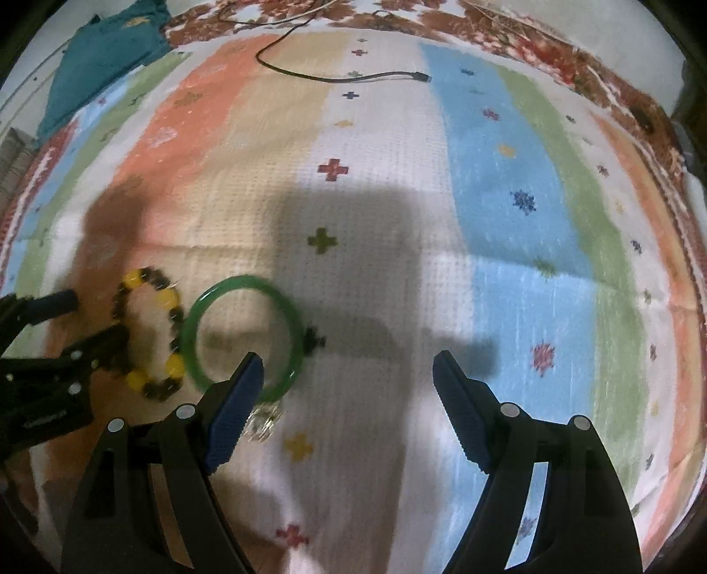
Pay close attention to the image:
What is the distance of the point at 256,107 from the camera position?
0.200 metres

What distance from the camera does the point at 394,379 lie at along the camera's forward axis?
0.128 m

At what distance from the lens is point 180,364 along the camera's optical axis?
128 millimetres

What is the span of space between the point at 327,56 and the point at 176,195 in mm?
246

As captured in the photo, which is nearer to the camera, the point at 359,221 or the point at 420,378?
the point at 420,378

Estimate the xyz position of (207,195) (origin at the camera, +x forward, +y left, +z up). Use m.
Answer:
(0.164, 0.103, 0.066)

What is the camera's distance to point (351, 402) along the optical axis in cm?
12.5

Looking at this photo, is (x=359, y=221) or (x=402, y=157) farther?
(x=402, y=157)

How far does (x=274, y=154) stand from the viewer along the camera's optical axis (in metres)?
0.176

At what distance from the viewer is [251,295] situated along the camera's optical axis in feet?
0.467

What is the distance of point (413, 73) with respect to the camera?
0.752ft

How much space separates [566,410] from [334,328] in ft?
0.518

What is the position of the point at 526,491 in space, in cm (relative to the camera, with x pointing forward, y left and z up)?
(4.0, -4.0, -4.7)

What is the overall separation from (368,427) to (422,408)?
0.092ft

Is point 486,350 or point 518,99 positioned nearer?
point 486,350

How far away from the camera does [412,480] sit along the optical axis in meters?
0.110

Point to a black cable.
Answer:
(336, 80)

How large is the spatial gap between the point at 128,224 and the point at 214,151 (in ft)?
0.300
